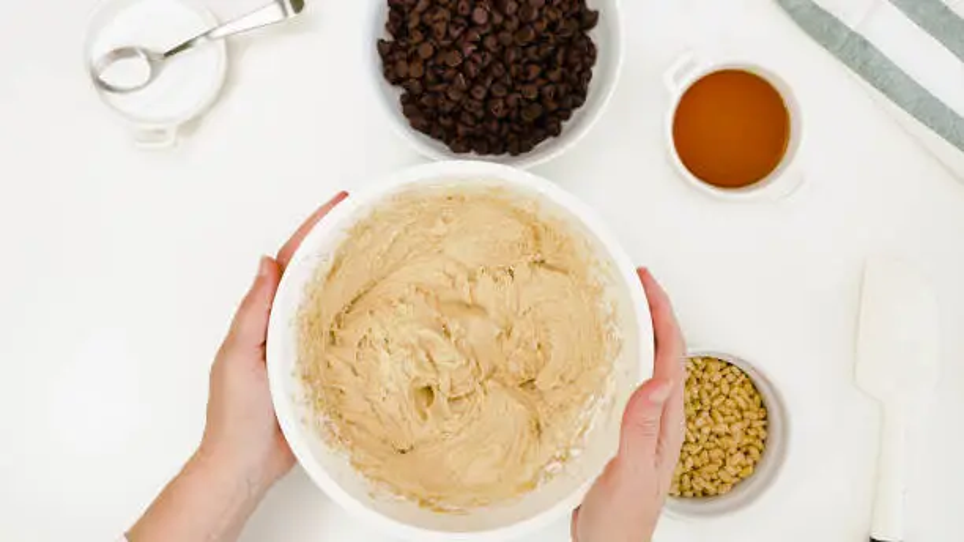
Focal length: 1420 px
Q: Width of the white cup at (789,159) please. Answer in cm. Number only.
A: 9.0
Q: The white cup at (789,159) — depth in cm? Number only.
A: 91.3
